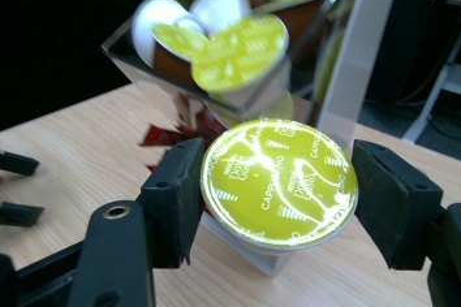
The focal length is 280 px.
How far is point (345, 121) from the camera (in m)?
0.248
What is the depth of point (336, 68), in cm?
18.7
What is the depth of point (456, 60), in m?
1.481
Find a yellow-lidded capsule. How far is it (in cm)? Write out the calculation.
Pixel: (278, 180)
Opposite edges: (215, 141), (335, 234)
Span in the image = √((335 - 215)² + (234 - 141)²) = 152 px
Real span ≈ 5.1 cm
Depth = focal length × real span / span in the image = 280 × 5.1 / 152 = 9.4 cm
